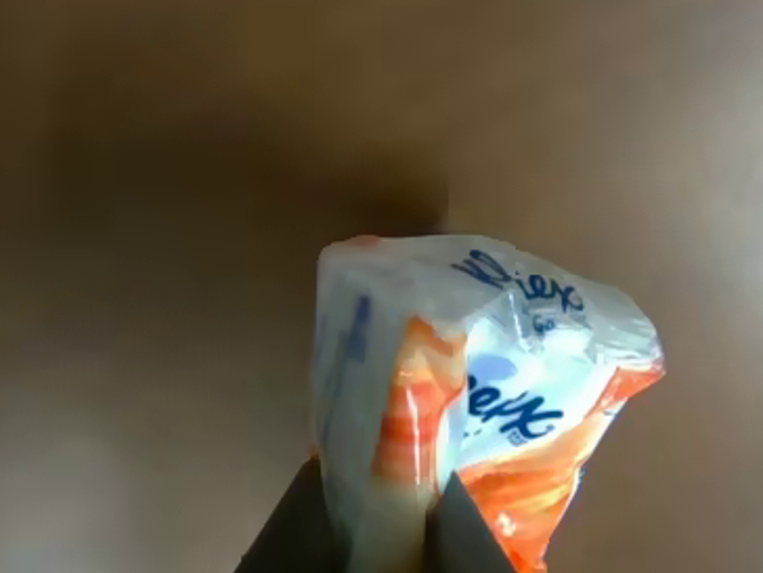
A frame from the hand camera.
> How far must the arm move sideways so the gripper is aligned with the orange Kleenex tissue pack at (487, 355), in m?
right 0.015 m
